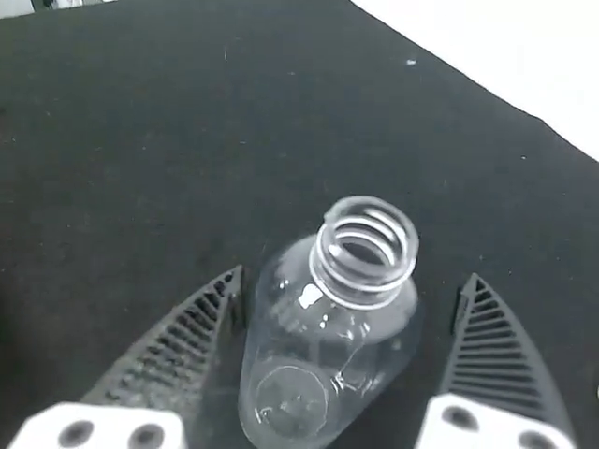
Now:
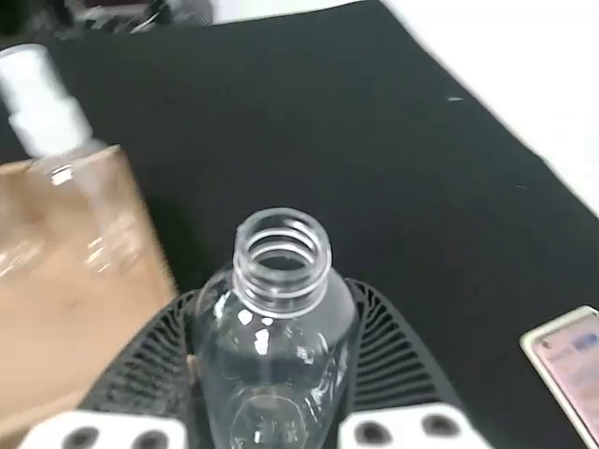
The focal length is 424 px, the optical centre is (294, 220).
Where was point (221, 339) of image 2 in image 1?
moved
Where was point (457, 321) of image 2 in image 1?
hidden
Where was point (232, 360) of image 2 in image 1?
moved
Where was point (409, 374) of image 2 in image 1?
on the gripper
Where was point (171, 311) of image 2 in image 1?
on the gripper
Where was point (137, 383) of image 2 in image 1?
on the gripper
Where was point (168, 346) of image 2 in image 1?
on the gripper
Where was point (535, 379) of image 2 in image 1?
out of view
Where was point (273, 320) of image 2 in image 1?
moved
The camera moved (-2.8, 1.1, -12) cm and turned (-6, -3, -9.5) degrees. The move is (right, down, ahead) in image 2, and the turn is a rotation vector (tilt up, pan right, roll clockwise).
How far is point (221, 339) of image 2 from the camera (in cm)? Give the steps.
Same point in image 1: it moved, so can't triangulate
Estimated depth ≈ 10.6 cm
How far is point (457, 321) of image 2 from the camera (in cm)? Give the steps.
Same point in image 1: hidden, so can't triangulate
Estimated depth ≈ 28.6 cm
